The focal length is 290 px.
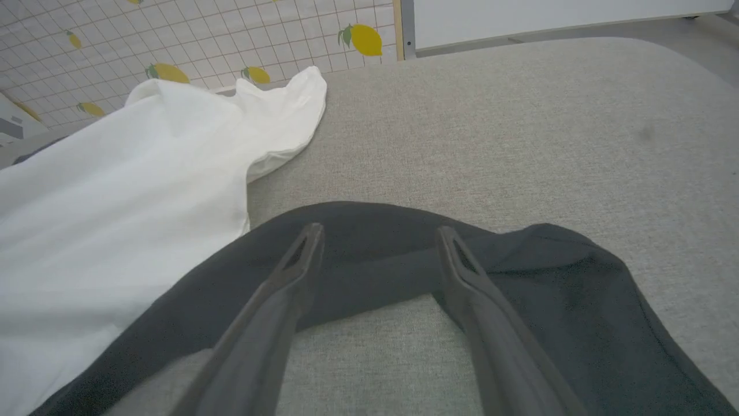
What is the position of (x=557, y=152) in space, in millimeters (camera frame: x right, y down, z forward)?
(151, -43, 225)

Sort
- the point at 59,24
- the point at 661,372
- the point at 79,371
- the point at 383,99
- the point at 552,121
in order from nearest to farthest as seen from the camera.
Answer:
the point at 661,372
the point at 79,371
the point at 552,121
the point at 383,99
the point at 59,24

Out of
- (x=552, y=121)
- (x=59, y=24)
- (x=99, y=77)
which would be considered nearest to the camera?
(x=552, y=121)

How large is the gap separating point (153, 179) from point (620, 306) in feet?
1.17

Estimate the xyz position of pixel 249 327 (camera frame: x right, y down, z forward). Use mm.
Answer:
(-27, 28, 65)

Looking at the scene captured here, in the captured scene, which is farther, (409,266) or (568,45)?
(568,45)

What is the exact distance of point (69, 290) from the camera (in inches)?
7.34

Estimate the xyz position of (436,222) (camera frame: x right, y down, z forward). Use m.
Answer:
(0.045, 0.011, 0.189)

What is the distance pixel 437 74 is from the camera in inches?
12.54

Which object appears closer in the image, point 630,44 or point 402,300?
point 402,300

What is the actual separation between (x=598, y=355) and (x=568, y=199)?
3.99 inches

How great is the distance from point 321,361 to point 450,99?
25.3 cm

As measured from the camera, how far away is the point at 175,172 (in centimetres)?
25.7

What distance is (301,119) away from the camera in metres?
0.29

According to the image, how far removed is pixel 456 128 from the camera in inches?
9.87

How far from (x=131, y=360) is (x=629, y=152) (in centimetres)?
37.0

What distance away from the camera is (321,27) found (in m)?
0.76

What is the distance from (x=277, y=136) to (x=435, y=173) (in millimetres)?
154

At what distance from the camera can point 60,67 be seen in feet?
2.63

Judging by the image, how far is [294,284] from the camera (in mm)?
79

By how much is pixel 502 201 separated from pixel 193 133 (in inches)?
11.89

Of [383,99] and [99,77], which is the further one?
[99,77]

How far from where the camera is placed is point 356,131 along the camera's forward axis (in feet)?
0.87
